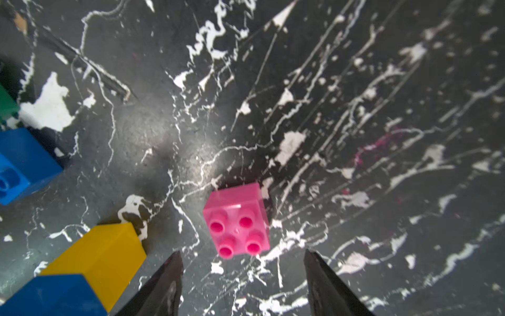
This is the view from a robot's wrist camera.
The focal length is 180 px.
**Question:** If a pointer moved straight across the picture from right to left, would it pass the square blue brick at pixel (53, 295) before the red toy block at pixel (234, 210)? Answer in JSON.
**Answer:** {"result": "no"}

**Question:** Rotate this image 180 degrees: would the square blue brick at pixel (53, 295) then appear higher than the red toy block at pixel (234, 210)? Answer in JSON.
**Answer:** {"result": "yes"}

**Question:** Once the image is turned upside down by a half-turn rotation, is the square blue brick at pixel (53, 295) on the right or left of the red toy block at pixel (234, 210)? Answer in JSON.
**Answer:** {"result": "right"}

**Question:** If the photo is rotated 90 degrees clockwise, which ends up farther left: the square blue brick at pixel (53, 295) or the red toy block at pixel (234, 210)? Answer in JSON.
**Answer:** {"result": "the square blue brick"}

